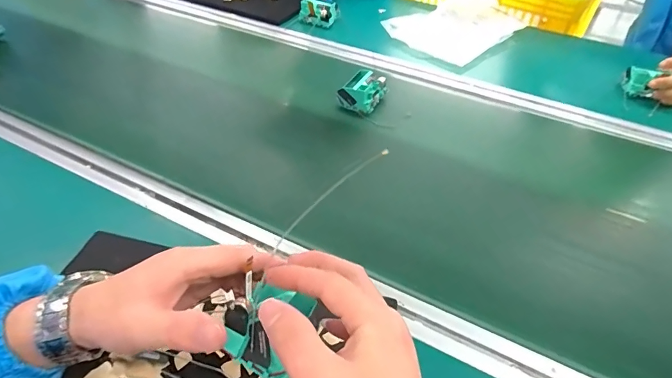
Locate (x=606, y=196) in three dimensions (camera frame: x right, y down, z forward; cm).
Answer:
(47.5, 1.3, 69.6)

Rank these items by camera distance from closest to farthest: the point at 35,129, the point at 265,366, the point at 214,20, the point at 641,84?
the point at 265,366, the point at 35,129, the point at 641,84, the point at 214,20

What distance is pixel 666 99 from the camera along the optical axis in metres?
0.646

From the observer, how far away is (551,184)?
2.441ft

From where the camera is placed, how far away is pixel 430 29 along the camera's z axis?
0.846 metres

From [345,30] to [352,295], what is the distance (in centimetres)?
71.4

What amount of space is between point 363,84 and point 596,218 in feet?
1.556

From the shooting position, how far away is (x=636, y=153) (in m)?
0.677

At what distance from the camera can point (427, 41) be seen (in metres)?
0.835

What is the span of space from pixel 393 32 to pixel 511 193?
1.251 ft

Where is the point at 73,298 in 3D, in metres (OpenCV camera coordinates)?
(-0.176, 0.073, 0.267)

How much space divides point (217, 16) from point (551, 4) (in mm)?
713

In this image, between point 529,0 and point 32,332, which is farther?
point 529,0

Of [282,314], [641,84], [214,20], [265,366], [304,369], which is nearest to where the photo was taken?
[304,369]

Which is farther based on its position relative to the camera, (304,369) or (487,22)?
(487,22)

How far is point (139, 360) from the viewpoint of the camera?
32.7 centimetres

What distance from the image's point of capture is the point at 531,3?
0.867 metres

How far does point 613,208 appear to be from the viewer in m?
0.685

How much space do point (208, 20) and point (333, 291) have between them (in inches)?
31.02

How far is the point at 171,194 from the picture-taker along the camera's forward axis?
47.9cm

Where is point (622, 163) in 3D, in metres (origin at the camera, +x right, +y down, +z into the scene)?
(0.496, -0.044, 0.688)

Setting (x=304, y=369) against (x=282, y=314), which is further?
(x=282, y=314)

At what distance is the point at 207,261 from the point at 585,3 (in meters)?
0.931
